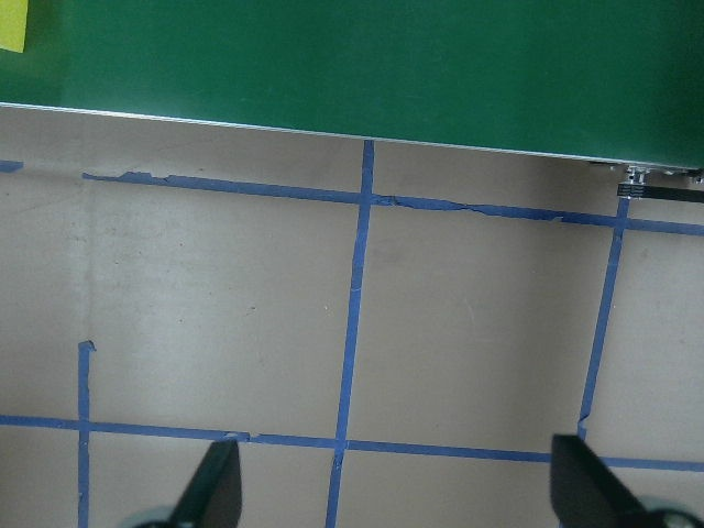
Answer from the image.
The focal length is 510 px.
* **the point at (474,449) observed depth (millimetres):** 507
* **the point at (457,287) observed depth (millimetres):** 479
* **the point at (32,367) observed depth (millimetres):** 477
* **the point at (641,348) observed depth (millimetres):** 496
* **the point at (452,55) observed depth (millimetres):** 378
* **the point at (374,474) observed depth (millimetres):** 507
